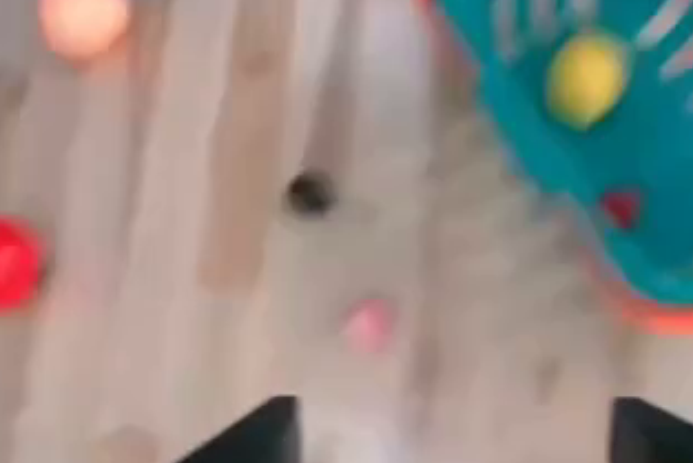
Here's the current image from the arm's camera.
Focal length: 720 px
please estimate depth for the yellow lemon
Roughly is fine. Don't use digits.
Four hundred two millimetres

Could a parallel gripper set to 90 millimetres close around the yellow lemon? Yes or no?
Yes

